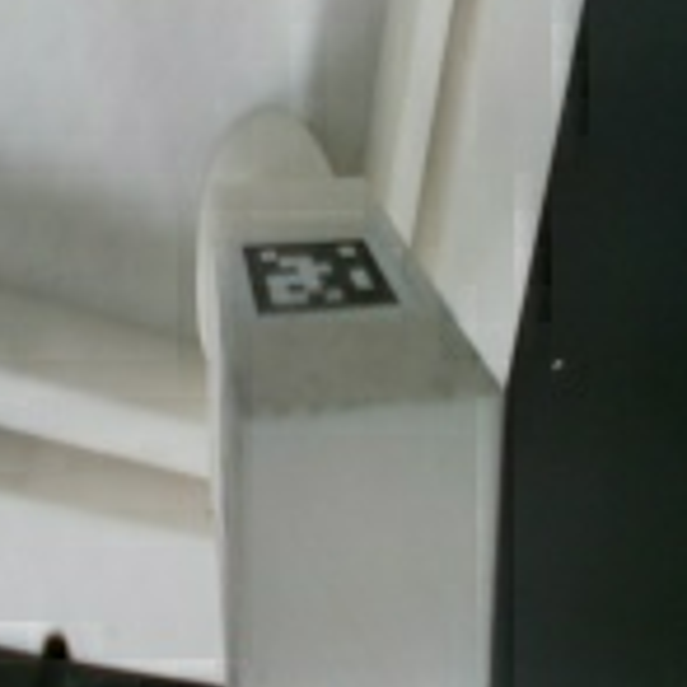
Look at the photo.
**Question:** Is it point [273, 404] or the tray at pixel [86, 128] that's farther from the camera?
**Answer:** tray at pixel [86, 128]

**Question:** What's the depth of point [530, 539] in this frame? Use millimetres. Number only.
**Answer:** 212

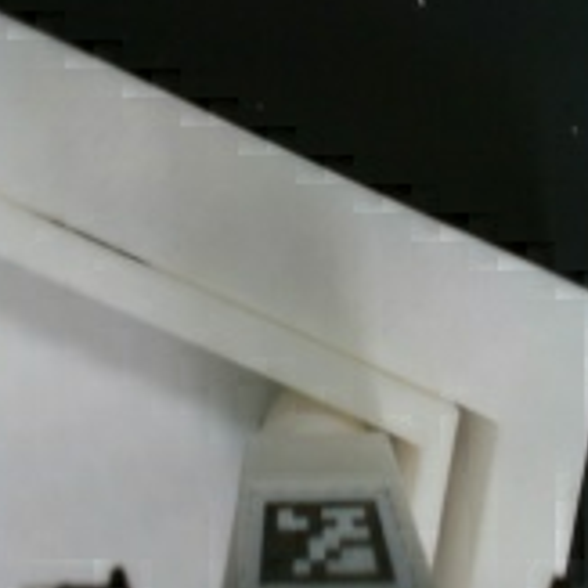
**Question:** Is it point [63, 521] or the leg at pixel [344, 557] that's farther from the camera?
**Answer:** point [63, 521]

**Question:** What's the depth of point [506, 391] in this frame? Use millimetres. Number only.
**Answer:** 122

